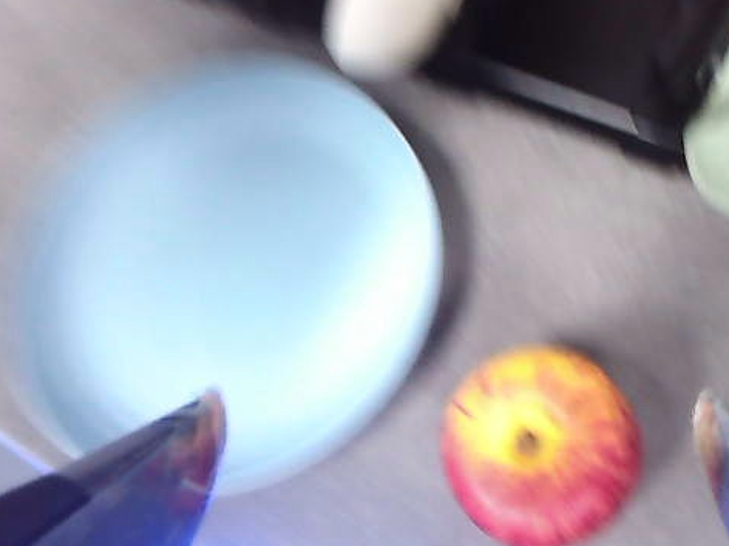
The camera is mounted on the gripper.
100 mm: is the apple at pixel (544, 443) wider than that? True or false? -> False
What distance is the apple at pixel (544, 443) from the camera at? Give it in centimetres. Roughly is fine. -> About 23 cm
